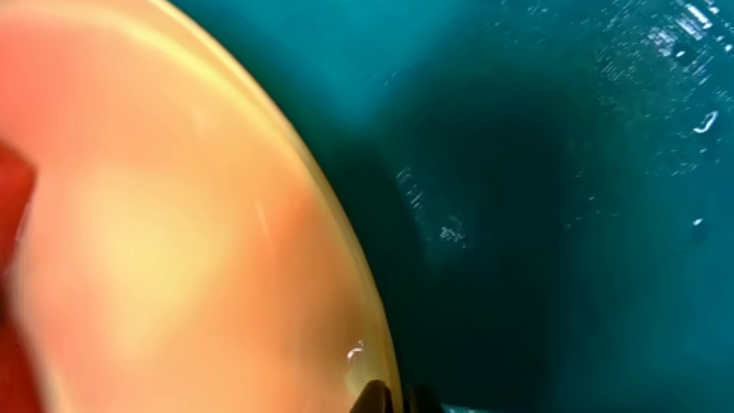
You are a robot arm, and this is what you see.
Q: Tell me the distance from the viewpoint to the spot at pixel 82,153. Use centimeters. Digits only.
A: 11.2
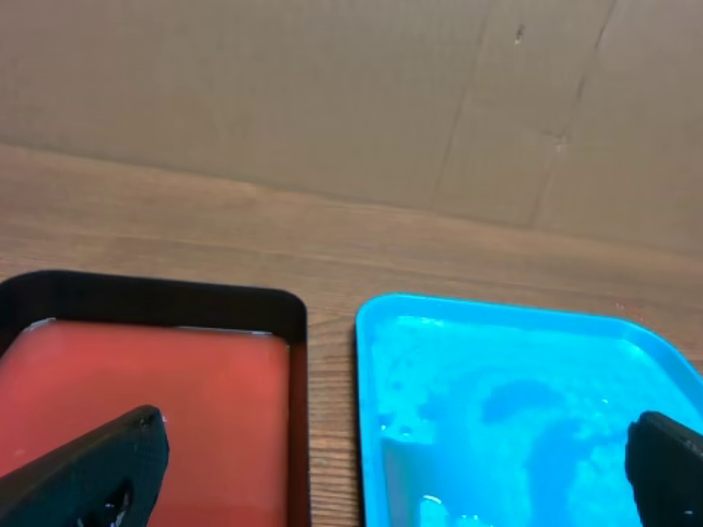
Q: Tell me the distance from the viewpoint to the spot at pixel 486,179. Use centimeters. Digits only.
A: 61.2
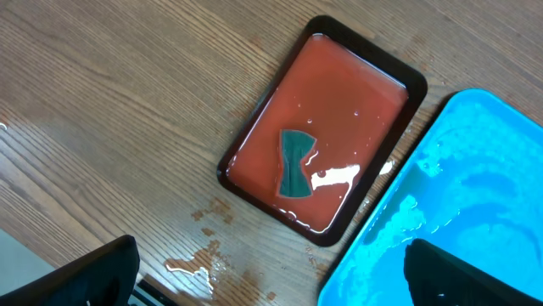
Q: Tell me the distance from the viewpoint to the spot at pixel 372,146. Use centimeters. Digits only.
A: 40.3
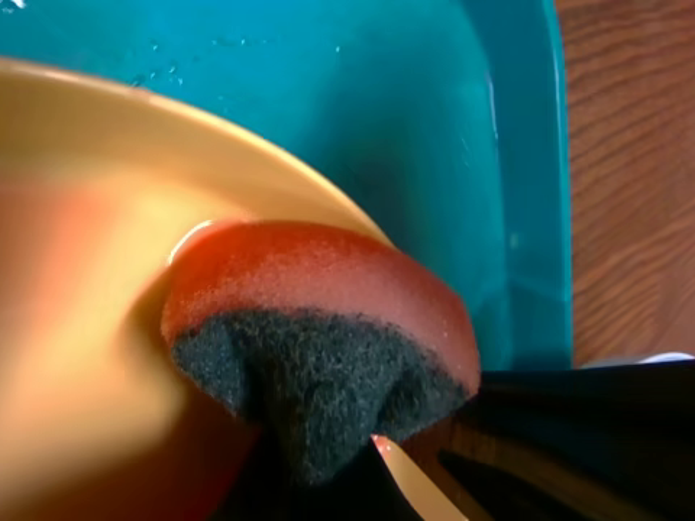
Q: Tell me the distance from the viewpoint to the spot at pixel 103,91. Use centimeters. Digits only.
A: 6.4
